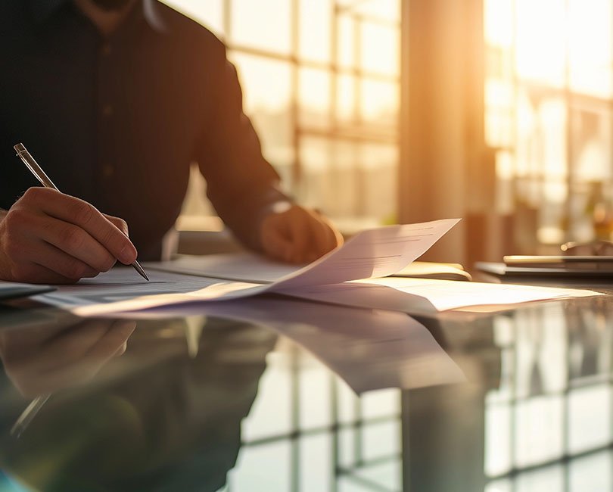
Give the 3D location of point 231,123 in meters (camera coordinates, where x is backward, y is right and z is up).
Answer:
(-1.45, -0.19, 0.32)

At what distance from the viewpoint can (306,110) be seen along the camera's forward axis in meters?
3.18

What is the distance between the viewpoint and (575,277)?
0.69m

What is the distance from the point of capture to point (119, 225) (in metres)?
0.56

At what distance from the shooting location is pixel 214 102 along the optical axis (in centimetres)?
151

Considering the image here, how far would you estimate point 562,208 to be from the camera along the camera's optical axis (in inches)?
179

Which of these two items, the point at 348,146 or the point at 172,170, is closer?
the point at 172,170

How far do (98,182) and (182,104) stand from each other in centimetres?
33

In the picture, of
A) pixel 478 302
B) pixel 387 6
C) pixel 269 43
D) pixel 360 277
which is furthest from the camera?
pixel 387 6

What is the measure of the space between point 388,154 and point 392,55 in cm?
66

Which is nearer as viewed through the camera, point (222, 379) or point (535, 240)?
point (222, 379)

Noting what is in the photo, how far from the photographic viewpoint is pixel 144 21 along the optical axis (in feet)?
4.56

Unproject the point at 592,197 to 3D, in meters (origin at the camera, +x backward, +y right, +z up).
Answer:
(-4.38, 2.22, 0.38)

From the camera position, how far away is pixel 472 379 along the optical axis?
20 centimetres

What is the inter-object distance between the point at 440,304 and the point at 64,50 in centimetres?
113

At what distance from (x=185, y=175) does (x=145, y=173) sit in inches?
4.5

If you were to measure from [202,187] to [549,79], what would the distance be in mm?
2968

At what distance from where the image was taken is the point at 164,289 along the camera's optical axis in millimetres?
459

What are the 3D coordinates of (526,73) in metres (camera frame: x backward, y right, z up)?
(-4.18, 1.63, 1.28)

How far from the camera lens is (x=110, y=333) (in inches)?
12.0

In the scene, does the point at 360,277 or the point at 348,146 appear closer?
the point at 360,277

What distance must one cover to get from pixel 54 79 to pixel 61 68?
0.03 meters

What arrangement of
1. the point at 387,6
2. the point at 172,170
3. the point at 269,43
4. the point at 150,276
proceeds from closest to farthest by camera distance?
1. the point at 150,276
2. the point at 172,170
3. the point at 269,43
4. the point at 387,6
